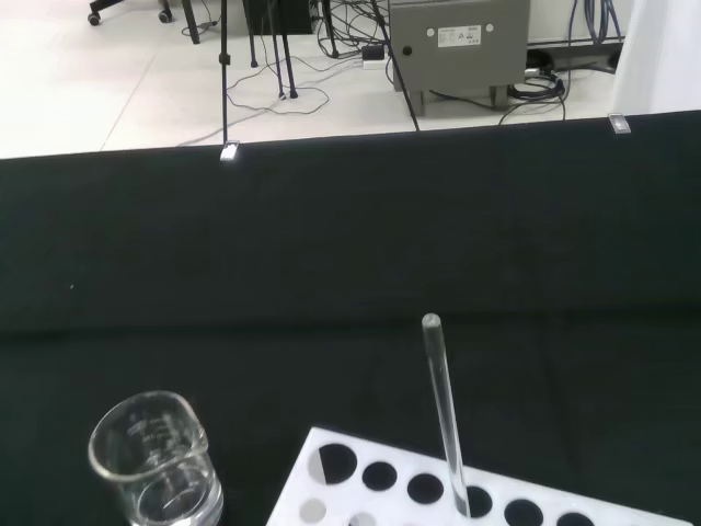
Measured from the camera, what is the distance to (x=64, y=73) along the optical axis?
9.551 ft

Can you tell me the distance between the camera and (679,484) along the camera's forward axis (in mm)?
478

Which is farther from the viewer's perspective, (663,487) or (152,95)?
(152,95)

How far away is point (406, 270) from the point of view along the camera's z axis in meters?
0.68

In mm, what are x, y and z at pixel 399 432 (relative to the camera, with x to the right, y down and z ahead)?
(36, 134, 531)

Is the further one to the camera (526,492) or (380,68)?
(380,68)

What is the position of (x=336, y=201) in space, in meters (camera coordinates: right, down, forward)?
(-0.020, -0.073, 0.776)

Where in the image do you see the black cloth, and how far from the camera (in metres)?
(351,241), 0.719 metres

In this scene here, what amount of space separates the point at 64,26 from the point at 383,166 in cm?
308.6

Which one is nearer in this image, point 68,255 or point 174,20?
point 68,255

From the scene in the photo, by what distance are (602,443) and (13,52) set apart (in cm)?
336.9

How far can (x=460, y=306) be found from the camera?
63.0 centimetres

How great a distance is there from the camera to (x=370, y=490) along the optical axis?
400mm

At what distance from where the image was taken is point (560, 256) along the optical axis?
0.67 metres

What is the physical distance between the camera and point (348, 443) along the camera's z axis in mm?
426

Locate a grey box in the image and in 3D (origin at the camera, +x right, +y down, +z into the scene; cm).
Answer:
(461, 45), at (35.1, -71.3, 218.9)

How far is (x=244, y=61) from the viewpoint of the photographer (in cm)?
284.8

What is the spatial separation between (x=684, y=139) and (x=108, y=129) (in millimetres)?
2161

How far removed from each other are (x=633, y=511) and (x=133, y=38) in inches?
127.27
